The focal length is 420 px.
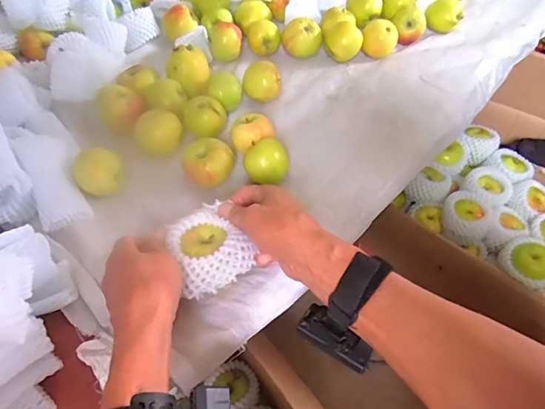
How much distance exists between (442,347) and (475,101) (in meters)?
0.490

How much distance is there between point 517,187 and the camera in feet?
2.449

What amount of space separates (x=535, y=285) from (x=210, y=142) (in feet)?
1.729

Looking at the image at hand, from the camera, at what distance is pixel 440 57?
0.732m

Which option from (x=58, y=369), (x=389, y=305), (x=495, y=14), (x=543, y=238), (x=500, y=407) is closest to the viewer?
(x=500, y=407)

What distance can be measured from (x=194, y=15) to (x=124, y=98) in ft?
0.943

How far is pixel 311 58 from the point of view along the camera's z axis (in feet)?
2.412

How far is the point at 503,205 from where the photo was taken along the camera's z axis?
2.428 ft

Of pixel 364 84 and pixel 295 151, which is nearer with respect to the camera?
pixel 295 151

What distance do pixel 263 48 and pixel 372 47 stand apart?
187mm

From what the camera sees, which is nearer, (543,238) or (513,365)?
(513,365)

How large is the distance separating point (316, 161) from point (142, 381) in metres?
0.375

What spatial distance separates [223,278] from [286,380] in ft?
0.801

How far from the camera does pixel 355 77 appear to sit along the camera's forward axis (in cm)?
70.6

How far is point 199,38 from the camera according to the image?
736 mm

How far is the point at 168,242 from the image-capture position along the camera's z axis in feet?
1.370

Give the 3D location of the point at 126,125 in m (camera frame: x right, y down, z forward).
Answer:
(-0.206, -0.111, 0.598)

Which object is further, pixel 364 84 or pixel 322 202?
pixel 364 84

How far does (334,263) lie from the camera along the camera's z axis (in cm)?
35.8

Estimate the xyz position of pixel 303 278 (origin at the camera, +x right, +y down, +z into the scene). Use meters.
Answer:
(0.028, 0.067, 0.384)

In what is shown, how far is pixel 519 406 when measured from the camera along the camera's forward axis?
27.6 cm

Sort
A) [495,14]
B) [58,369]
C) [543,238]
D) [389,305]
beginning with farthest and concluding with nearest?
[495,14], [543,238], [58,369], [389,305]

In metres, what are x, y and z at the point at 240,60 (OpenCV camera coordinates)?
(-0.057, -0.257, 0.756)
